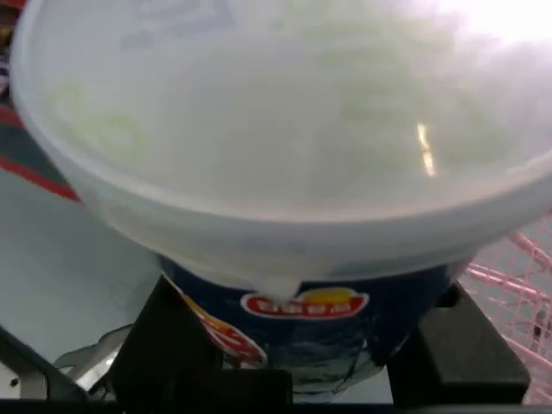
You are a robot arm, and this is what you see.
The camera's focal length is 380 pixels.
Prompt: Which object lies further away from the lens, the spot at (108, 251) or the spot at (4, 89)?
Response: the spot at (108, 251)

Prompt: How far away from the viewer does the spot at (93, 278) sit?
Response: 1.20 m

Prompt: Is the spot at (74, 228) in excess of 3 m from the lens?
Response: no

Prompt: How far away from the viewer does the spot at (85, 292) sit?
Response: 1.18 m

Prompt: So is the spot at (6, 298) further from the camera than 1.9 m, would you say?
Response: no

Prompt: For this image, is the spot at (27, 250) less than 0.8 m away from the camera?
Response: no

